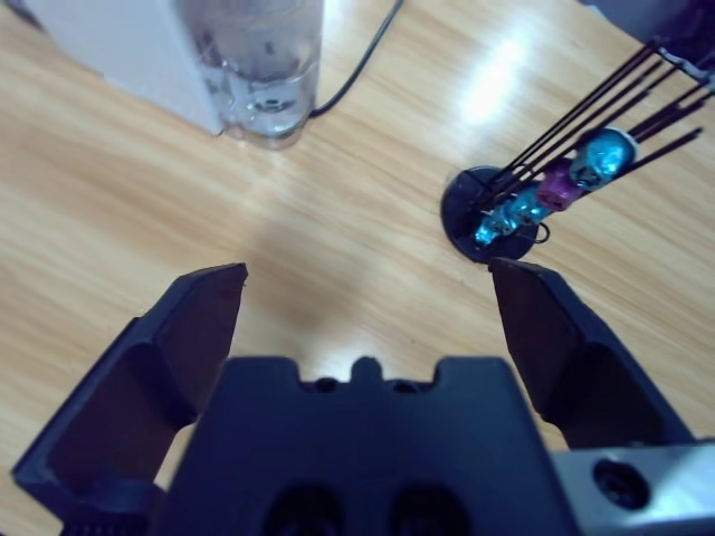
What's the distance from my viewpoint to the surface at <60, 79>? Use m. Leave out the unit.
0.308
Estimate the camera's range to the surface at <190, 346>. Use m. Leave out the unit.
0.091
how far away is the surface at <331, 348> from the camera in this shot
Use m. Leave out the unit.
0.311
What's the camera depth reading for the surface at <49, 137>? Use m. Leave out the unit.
0.298
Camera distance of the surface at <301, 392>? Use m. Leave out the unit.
0.057
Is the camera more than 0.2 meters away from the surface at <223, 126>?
Yep
